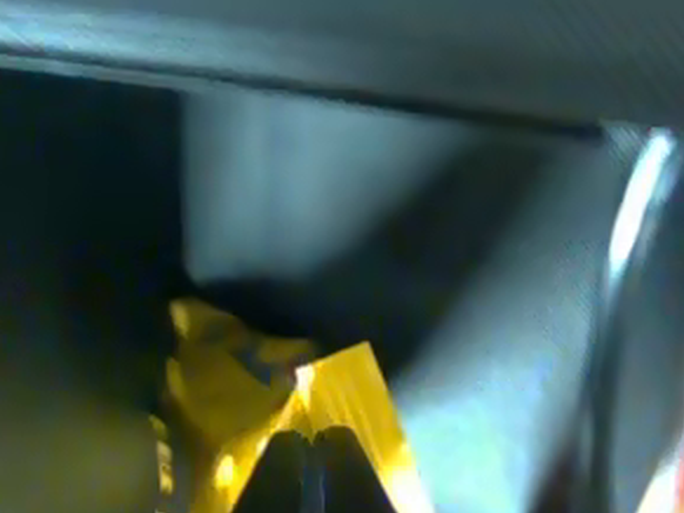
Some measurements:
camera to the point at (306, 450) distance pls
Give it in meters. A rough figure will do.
0.09

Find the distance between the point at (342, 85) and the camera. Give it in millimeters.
68

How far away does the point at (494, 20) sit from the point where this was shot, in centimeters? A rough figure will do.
6

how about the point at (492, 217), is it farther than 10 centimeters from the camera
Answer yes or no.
yes

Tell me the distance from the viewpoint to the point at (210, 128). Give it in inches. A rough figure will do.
6

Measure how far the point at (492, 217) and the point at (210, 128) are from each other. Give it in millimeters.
61

